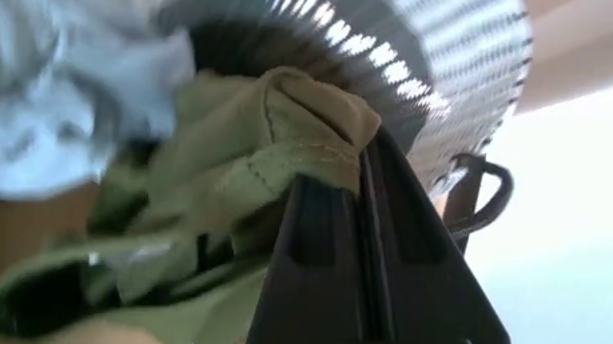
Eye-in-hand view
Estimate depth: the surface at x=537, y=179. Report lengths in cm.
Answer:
79.8cm.
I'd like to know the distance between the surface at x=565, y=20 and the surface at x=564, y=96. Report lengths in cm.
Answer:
15.8cm.
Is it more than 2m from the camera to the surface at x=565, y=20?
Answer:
No.
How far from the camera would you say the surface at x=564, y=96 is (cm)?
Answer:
80.3cm.
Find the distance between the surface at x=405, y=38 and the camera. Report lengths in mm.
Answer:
590mm.
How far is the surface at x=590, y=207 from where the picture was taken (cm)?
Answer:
69.4cm.
